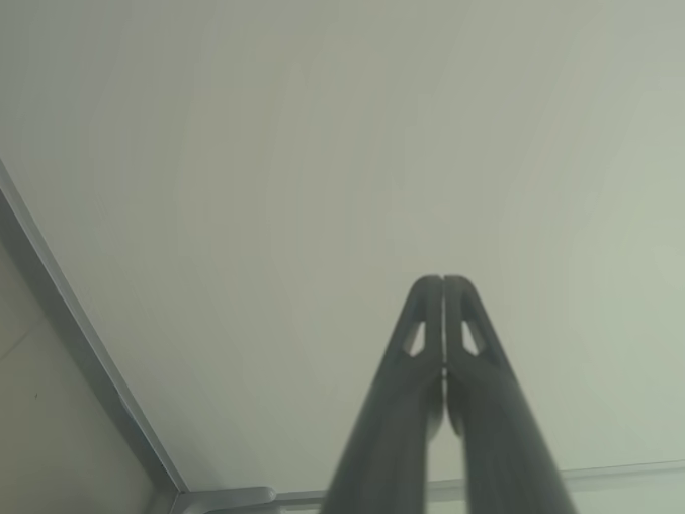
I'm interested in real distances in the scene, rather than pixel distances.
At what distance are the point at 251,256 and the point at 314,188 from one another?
0.451 feet

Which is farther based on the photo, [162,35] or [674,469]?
[674,469]

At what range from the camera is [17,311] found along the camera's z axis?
786 mm

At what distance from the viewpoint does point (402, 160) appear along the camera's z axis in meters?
0.596

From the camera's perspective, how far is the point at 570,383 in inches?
30.05

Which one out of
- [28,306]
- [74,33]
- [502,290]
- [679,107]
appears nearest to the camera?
[679,107]

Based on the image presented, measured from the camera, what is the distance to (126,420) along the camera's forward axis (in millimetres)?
1005

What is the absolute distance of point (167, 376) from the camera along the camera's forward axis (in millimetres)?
850

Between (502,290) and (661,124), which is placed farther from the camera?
(502,290)

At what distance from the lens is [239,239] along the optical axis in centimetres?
69.0

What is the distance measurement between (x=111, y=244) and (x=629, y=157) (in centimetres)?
67.7

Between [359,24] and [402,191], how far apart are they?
198mm

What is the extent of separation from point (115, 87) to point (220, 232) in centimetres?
20.0

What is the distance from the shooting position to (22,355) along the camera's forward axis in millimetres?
789

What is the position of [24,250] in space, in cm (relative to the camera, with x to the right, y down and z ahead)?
(-45.0, -0.9, 80.8)

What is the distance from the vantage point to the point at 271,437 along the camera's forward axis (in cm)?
91.5

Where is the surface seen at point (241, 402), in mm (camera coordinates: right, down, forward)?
(-162, 242, 869)

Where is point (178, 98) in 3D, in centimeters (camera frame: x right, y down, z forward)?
(-17.8, -17.7, 59.5)

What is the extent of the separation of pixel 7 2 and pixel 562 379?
863 mm

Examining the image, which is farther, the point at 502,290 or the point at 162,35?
the point at 502,290

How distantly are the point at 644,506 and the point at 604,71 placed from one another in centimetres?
88.9

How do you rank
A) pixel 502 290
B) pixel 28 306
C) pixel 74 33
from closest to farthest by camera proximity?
pixel 74 33
pixel 502 290
pixel 28 306

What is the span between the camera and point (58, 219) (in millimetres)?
706
